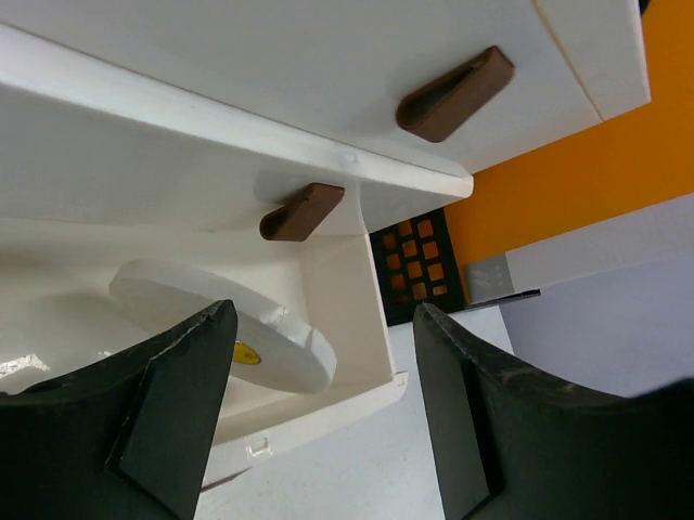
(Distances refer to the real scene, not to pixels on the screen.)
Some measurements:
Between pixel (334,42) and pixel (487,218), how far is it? 0.284 metres
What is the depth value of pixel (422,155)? 0.202 metres
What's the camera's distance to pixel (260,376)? 0.205 metres
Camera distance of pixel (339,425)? 0.234 metres
